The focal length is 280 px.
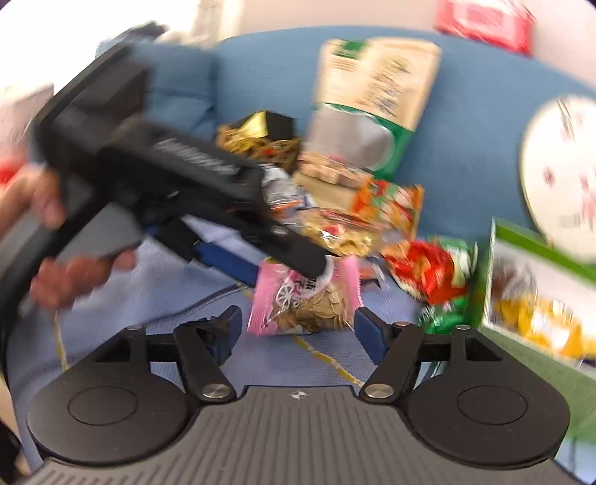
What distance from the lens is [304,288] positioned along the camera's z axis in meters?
0.165

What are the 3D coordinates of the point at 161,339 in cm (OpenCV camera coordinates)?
(-4.6, 3.1, 7.9)

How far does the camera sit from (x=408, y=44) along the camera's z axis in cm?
30.3

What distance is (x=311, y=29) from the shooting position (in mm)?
429

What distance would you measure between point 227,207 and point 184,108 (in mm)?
540

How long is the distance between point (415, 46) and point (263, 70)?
0.334 m

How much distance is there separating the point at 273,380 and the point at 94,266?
0.117m

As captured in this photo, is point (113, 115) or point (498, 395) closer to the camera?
point (498, 395)

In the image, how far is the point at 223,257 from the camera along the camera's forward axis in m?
0.212

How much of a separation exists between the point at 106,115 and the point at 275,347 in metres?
0.173

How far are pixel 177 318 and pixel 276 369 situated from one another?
0.080 meters

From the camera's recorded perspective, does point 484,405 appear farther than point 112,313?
No

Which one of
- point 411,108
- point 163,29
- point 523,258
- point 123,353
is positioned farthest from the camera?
point 163,29

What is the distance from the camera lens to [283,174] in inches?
12.92

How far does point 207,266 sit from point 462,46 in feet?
1.521

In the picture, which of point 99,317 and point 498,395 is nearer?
point 498,395

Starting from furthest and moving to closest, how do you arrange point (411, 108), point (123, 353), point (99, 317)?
point (411, 108) → point (99, 317) → point (123, 353)

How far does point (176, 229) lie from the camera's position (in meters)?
0.193

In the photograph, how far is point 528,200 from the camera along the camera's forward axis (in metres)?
0.265

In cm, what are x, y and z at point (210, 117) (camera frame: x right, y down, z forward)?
(-21.3, -29.9, 57.8)

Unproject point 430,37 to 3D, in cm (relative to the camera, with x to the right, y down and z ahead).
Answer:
(20.6, -33.4, 31.6)

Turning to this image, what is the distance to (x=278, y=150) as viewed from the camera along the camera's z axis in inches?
15.87

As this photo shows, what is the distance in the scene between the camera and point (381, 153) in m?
0.346
